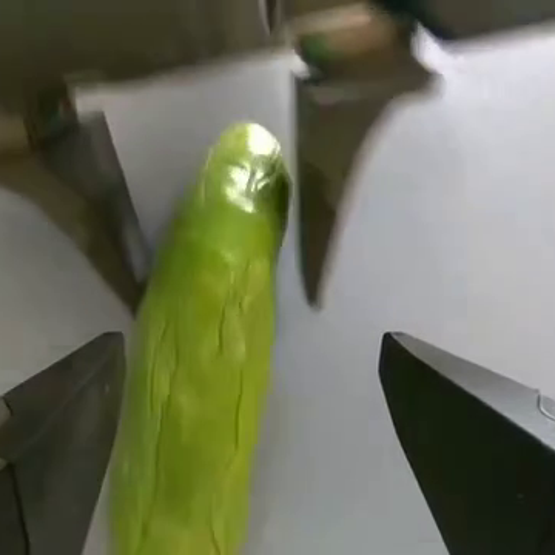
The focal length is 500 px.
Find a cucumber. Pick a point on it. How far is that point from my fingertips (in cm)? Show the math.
Where the fingertips would meet: pixel (272, 363), depth ≈ 10.9 cm
Cucumber: pixel (205, 324), depth ≈ 12.9 cm
Ahead = object depth − fingertip depth = 12.9 − 10.9 = 2.0 cm
Right of the fingertips ≈ -1.5 cm
Down from the fingertips ≈ -0.7 cm
Straight-line distance = √(ahead² + right² + down²) = √(2.0² + (-1.5)² + (-0.7)²) = 2.6 cm
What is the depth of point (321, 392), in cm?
16.9
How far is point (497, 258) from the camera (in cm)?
18.1
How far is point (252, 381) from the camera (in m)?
0.133
